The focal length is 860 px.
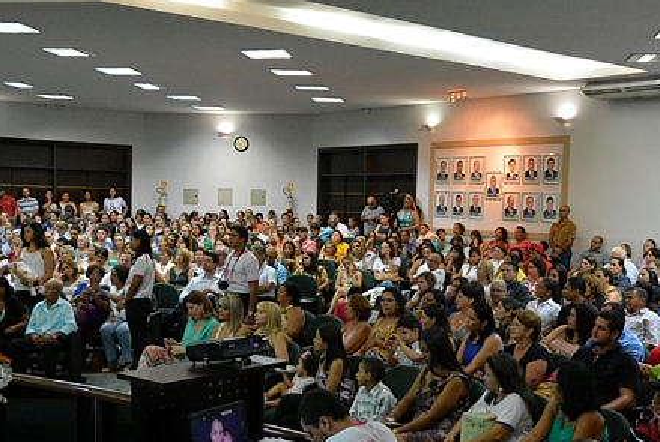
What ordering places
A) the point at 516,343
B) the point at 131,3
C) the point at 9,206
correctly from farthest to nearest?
the point at 9,206
the point at 131,3
the point at 516,343

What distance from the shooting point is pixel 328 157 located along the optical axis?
18297 millimetres

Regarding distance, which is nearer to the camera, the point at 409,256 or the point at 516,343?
the point at 516,343

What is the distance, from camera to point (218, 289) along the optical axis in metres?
9.35

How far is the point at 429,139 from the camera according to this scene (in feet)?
52.2

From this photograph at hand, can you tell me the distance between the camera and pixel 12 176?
61.1 feet

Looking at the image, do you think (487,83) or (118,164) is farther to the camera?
(118,164)

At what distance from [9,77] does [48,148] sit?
15.6 feet

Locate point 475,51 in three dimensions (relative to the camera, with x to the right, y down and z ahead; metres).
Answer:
(1.98, -2.28, 11.68)

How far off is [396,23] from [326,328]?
555 centimetres

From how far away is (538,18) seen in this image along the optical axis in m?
8.09

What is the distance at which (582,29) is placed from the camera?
28.1 ft

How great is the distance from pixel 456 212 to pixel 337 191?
11.8 ft

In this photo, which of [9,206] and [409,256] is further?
[9,206]

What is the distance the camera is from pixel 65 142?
18860mm

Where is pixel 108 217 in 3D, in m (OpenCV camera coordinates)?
(-4.38, -0.06, 17.45)

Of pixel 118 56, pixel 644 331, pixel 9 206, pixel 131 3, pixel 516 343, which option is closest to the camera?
pixel 516 343

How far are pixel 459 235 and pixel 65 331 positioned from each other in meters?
6.75

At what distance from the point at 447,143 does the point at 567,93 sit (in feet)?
8.88

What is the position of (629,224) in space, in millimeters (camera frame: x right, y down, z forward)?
(4503, 54, 12729)

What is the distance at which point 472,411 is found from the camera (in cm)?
431

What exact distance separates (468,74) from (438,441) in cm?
857

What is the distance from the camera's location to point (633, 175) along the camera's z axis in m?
12.7
